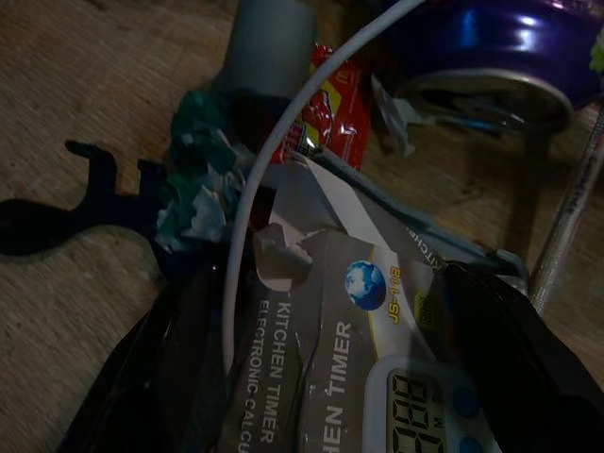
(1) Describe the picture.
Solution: A dim view of a wooden surface cluttered with a crumpled kitchen timer box between dark gripper fingers, a purple can, a red wrapper, crumpled green paper, a white cable and a dark forked object.
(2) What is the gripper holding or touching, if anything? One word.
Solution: Box
(3) How far does the camera sit from the point at <110, 149> (inches)?
Solution: 5.0 inches
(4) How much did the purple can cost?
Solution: I can't tell its price from the photo.
